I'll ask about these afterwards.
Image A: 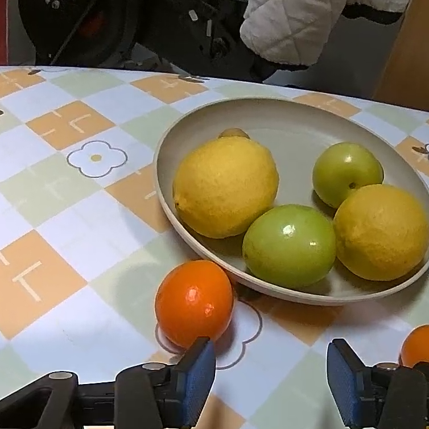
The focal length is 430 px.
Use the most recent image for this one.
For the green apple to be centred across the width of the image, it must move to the left.
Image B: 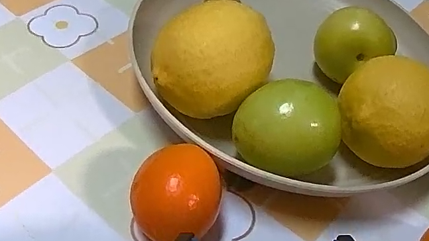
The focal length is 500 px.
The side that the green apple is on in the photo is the right.
